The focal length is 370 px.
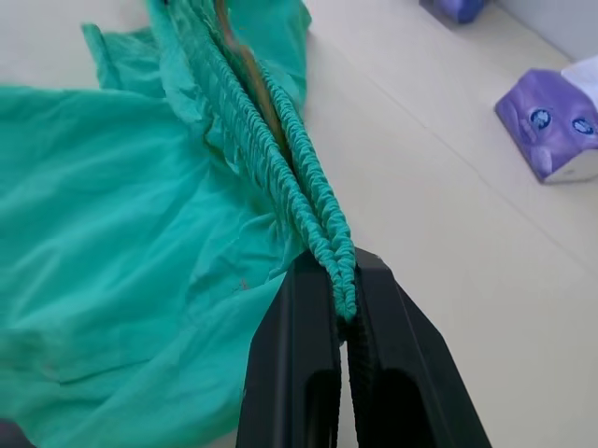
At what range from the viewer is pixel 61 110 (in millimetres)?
234

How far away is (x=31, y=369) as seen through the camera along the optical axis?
0.576 feet

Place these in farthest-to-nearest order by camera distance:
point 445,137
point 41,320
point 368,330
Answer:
1. point 445,137
2. point 41,320
3. point 368,330

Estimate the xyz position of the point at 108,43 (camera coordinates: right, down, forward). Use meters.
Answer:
(-0.147, -0.144, 0.285)

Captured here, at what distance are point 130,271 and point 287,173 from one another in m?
0.141

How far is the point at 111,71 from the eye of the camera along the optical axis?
26.6cm

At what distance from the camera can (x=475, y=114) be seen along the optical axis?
442 millimetres

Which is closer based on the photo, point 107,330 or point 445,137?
point 107,330

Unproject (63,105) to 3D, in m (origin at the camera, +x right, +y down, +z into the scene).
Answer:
(-0.150, -0.078, 0.234)

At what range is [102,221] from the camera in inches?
8.41

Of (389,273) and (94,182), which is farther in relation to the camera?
(94,182)

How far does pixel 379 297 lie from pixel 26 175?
9.45 inches

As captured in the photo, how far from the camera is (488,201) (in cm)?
37.7

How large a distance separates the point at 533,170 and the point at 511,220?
3.75 inches

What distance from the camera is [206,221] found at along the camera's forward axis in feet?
0.748

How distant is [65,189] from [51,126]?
46 mm

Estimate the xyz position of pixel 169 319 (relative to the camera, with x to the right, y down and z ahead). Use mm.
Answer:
(-67, 50, 197)

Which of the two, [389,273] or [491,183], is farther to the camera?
[491,183]

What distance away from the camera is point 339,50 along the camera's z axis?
0.413m

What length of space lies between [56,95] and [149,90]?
0.061 metres

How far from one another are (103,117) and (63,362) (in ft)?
0.510

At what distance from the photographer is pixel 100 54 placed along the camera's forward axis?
0.889ft

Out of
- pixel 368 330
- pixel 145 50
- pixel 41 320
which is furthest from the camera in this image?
pixel 145 50
